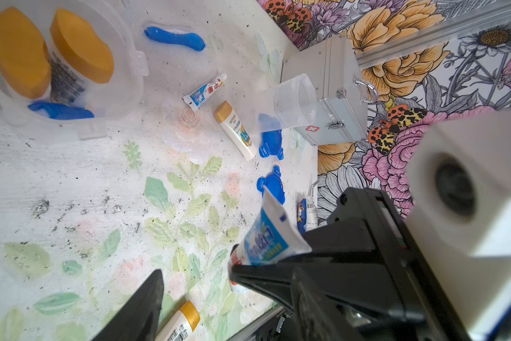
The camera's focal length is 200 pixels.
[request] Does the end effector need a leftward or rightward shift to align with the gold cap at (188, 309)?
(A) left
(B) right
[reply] A
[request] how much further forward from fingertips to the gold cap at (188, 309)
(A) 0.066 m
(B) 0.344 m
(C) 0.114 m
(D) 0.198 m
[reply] C
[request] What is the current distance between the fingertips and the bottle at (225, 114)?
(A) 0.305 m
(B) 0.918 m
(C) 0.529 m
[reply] A
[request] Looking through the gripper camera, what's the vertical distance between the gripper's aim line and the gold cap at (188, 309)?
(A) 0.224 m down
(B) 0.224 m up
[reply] A
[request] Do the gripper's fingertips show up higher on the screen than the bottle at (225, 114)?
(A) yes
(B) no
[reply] B
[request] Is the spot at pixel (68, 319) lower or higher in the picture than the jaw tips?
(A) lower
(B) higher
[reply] A
